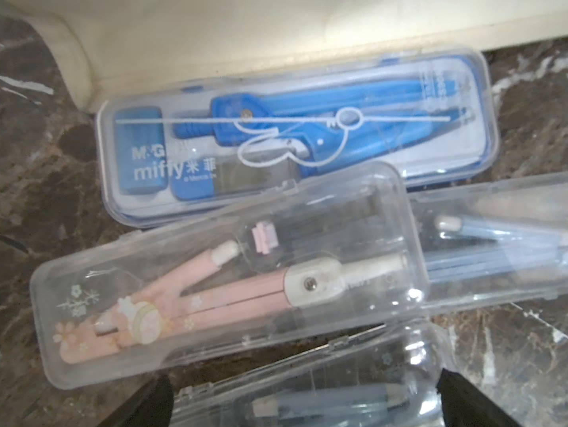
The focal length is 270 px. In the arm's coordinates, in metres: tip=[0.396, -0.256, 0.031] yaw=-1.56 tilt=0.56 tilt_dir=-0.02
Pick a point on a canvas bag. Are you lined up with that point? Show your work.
Canvas bag: at (216, 33)
Going straight down, the gripper lands at: (305, 375)
Gap right in the image ≈ -0.033 m
Gap up in the image ≈ 0.121 m
Image right, in the arm's axes = (cos(yaw), sin(yaw)) = (cos(-1.56), sin(-1.56)) = (0.011, -1.000)
Image up, in the arm's axes = (-sin(yaw), cos(yaw)) = (1.000, 0.011)
Move = gap right × image right + gap up × image up = -0.033 × (0.011, -1.000) + 0.121 × (1.000, 0.011) = (0.121, 0.034) m
Target = tip + move = (0.396, -0.256) + (0.121, 0.034) = (0.517, -0.222) m
Length of the move = √(0.121² + 0.034²) = 0.126 m
Lined up (within 0.02 m)? 0.126 ≥ 0.02, so no
